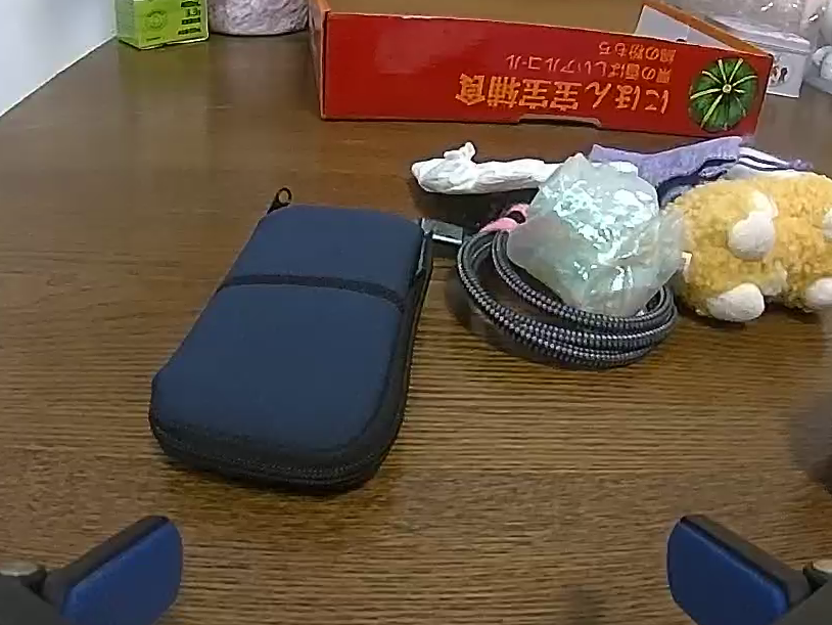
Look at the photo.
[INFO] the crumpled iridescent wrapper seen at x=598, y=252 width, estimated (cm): 5.8
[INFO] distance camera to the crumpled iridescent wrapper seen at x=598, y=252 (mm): 261
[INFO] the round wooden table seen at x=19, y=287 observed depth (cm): 28.7
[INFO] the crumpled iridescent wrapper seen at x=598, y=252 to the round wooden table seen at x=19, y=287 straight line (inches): 9.1
